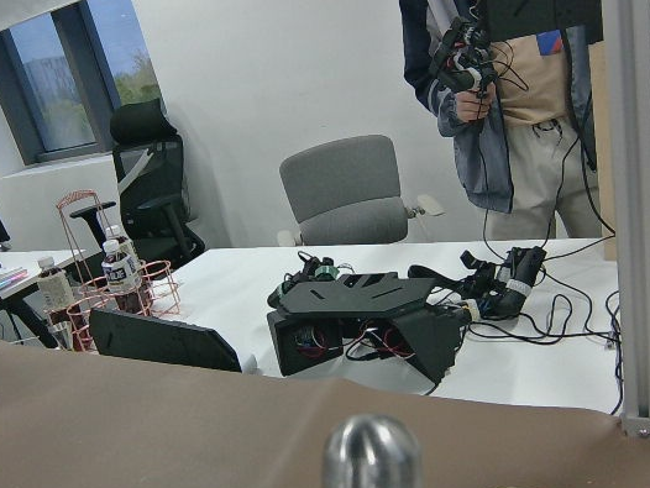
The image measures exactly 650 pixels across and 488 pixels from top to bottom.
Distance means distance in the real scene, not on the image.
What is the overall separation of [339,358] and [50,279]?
0.64 metres

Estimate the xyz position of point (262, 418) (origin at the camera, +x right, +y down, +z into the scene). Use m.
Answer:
(-0.075, 0.210, 0.686)

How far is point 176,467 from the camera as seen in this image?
0.64 m

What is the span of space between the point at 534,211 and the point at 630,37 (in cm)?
115.2

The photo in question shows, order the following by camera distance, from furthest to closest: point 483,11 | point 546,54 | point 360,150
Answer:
point 360,150 → point 546,54 → point 483,11

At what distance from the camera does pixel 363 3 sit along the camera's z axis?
8.006ft

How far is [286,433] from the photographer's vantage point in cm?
64.8

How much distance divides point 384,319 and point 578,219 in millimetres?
854

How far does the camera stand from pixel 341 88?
263.6 centimetres

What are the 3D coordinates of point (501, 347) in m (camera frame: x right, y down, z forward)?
(0.276, 0.163, 0.897)

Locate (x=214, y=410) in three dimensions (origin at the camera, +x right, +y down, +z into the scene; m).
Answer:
(-0.140, 0.212, 0.724)

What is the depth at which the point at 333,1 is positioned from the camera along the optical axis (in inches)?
98.25

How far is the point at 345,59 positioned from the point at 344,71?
49 mm

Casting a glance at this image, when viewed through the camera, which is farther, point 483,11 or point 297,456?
point 483,11

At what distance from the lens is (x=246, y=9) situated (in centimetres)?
269.5

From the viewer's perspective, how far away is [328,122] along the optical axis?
8.987ft

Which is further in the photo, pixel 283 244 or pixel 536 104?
pixel 283 244

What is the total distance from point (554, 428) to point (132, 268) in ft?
3.02

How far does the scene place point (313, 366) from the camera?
0.96 metres

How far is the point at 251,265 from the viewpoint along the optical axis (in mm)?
1516

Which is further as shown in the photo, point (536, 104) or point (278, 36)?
point (278, 36)

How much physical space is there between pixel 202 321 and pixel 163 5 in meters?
2.23

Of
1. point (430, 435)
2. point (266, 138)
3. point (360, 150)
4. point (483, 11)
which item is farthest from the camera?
point (266, 138)
